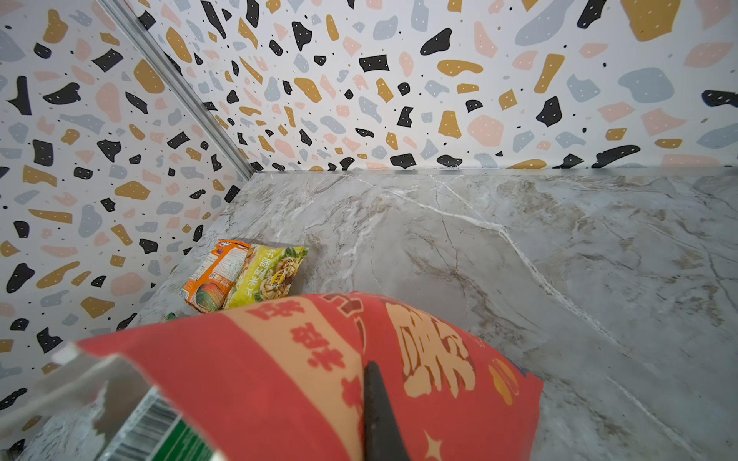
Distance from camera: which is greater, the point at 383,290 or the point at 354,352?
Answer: the point at 383,290
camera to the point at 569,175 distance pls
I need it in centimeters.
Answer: approximately 40.6 centimeters
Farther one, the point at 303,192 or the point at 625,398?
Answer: the point at 303,192
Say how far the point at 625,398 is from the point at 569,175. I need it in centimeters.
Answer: approximately 29.1 centimeters
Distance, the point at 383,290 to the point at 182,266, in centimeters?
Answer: approximately 52.8 centimeters
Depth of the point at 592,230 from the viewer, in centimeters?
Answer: approximately 34.4 centimeters
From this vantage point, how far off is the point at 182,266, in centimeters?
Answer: approximately 63.2 centimeters
